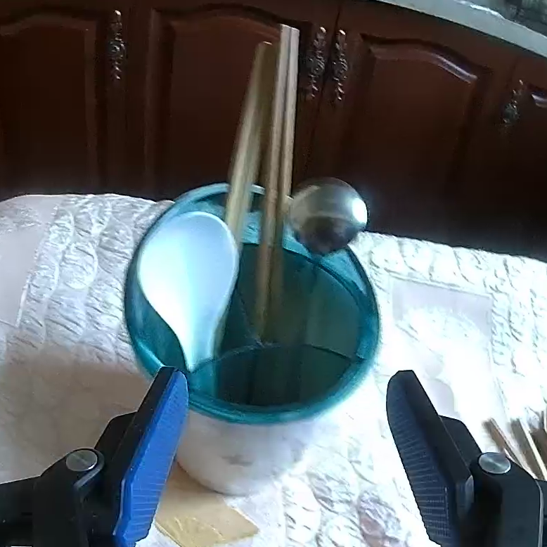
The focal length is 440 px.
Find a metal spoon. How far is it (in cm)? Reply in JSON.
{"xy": [327, 226], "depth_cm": 23.6}
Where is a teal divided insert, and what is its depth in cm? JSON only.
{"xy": [247, 380], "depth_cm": 21.9}
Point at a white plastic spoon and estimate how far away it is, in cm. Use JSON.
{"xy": [188, 282], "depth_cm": 21.5}
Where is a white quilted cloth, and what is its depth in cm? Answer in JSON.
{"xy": [11, 349], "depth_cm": 26.7}
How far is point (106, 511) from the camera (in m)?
0.067
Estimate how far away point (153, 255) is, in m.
0.199
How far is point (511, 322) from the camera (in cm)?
36.2
